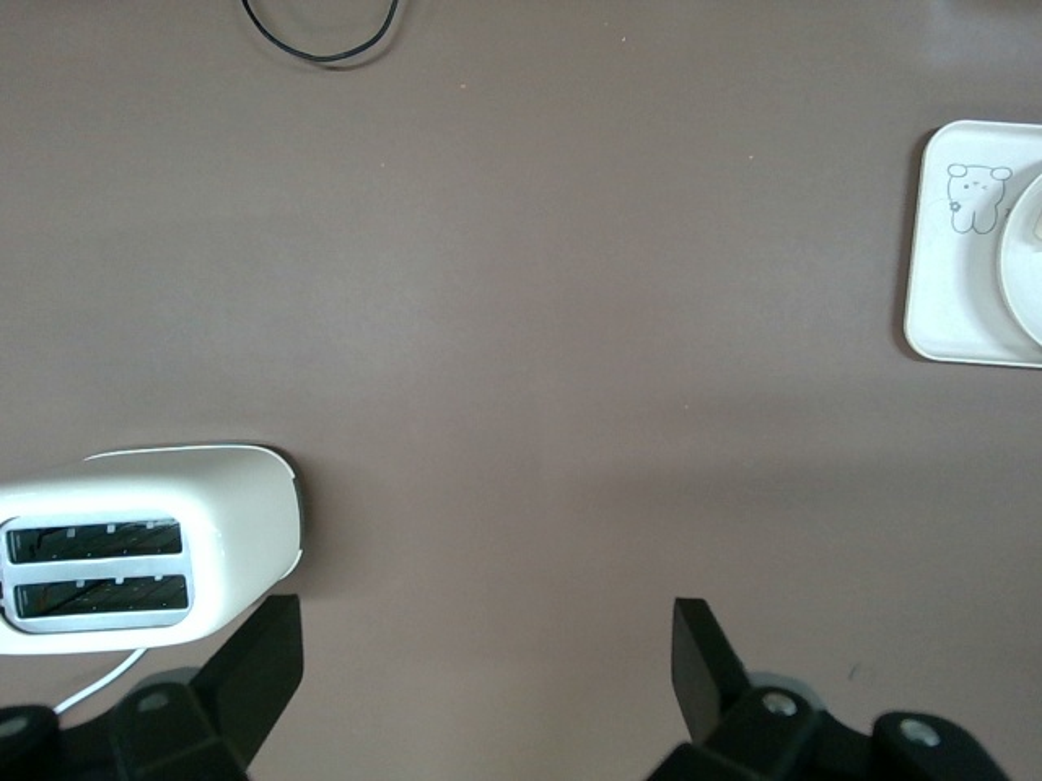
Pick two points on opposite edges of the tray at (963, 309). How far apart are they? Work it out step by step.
True size ≈ 22.6 cm
Edge pixels: (973, 121), (973, 363)
Size in pixels = 363 - 121 = 242 px
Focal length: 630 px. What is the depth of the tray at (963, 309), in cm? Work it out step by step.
Depth = focal length × true size / size in pixels = 630 × 22.6 / 242 = 58.8 cm
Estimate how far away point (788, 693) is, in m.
0.107
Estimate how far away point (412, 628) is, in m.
0.620
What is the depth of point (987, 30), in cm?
57.9
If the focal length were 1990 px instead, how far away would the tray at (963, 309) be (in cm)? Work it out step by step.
Depth = focal length × true size / size in pixels = 1990 × 22.6 / 242 = 185.8 cm
